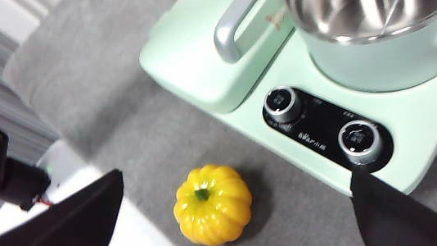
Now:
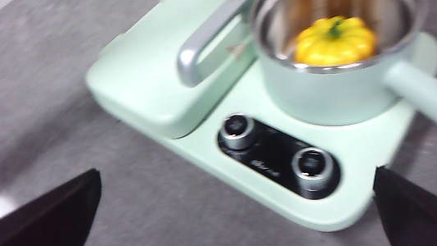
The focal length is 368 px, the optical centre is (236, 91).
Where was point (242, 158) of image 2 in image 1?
[288, 132]
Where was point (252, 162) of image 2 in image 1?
[298, 136]
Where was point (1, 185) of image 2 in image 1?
[88, 157]
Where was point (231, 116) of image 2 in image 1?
[273, 91]
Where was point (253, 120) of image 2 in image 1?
[296, 93]
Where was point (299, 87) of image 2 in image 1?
[340, 58]
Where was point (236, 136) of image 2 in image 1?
[280, 111]
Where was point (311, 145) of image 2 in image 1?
[359, 116]
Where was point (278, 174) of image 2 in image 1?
[325, 147]
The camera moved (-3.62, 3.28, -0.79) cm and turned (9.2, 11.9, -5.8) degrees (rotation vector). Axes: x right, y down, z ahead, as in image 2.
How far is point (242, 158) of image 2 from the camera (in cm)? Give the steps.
Match in image 1: (288, 132)
Lens distortion: small
Without the rotation = (288, 132) rotated by (-9.2, -11.9, 5.8) degrees = (204, 194)
Shift in x = 204 - 242 = -38 px
Pixels from centre = 204 - 236 = -32 px
Depth = (focal length * move right - pixels from centre * move ahead) / shift = (368 * (-3.62) - (-32) * (-0.79)) / (-38) = (-1332.16 - 25.28) / (-38) = -1357.44 / (-38) = 35.7 cm
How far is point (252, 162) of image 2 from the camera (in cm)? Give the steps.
Match in image 1: (298, 136)
Lens distortion: small
Without the rotation = (298, 136) rotated by (-9.2, -11.9, 5.8) degrees = (214, 199)
Shift in x = 214 - 252 = -38 px
Pixels from centre = 214 - 236 = -22 px
Depth = (focal length * move right - pixels from centre * move ahead) / shift = (368 * (-3.62) - (-22) * (-0.79)) / (-38) = (-1332.16 - 17.38) / (-38) = -1349.54 / (-38) = 35.5 cm
